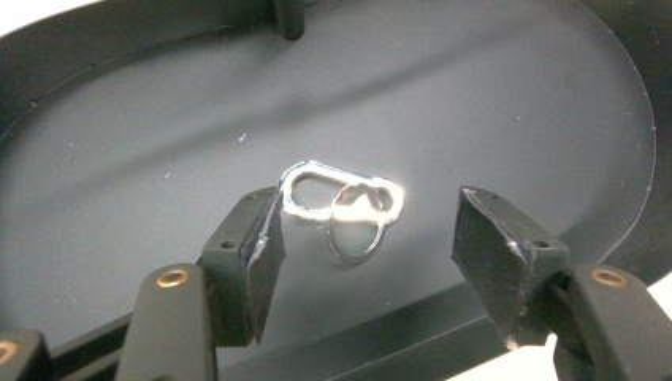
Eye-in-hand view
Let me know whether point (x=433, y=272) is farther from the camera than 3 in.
yes
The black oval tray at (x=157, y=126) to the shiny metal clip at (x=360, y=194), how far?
roughly 3.5 in
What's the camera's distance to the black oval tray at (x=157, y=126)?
roughly 5.6 in
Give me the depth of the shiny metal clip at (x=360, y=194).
roughly 5.6 in
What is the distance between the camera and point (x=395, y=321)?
roughly 5.4 in
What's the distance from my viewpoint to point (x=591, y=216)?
roughly 5.8 in
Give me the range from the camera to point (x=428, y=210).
roughly 5.6 in
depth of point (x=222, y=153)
roughly 5.6 in
